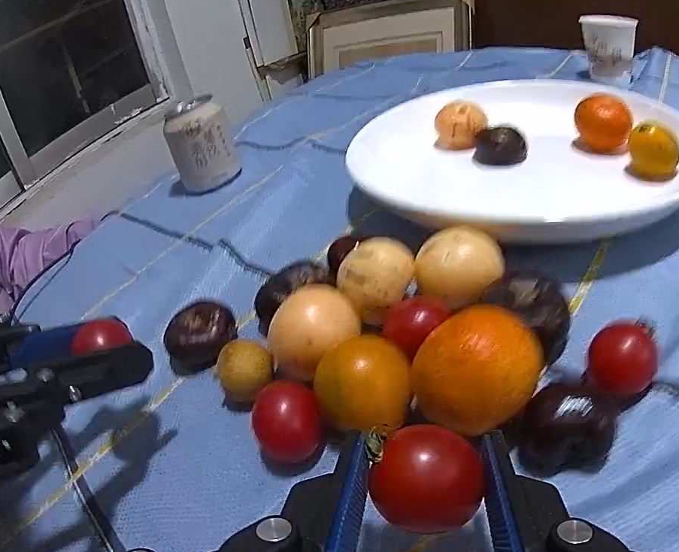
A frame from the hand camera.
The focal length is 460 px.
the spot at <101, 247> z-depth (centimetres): 42.8
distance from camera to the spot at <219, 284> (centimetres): 29.6
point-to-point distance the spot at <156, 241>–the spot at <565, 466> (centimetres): 37.1
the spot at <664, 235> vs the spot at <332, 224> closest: spot at <664, 235>
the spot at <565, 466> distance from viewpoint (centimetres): 13.4
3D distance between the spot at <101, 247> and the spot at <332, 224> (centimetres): 26.1
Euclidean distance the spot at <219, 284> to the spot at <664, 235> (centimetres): 27.5
